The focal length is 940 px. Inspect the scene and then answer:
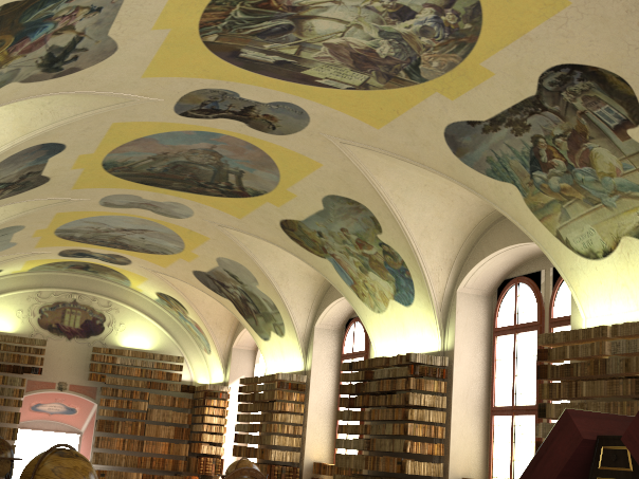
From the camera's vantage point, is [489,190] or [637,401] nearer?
[637,401]

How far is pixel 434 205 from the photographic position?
1883cm

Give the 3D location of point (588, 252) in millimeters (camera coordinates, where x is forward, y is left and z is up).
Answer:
(15305, -4326, -201)

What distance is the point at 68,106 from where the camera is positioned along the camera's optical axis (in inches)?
624

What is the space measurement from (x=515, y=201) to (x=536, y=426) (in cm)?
373

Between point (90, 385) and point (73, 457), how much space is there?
80.0ft

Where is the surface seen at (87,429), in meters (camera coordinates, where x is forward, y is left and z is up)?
(35.25, 8.78, -7.20)

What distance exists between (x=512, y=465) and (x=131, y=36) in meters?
11.2

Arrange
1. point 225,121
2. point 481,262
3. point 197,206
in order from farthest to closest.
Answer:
point 197,206 > point 481,262 > point 225,121

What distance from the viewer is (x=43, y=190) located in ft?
69.9

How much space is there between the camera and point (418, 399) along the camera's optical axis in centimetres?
1920

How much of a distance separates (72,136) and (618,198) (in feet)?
31.8

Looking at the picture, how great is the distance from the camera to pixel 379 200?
745 inches

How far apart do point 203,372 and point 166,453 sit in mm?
3448

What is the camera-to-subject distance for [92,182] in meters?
21.5

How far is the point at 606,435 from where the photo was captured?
602 cm

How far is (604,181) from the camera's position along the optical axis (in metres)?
14.2

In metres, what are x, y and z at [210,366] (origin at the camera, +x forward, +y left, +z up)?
(35.68, 4.18, -4.84)

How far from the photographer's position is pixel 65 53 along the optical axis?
1269 cm

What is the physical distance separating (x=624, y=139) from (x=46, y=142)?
396 inches

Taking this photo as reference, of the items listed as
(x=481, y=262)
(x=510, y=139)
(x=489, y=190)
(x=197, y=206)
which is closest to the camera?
(x=510, y=139)

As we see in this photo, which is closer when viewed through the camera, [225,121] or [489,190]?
[489,190]

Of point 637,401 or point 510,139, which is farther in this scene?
point 510,139
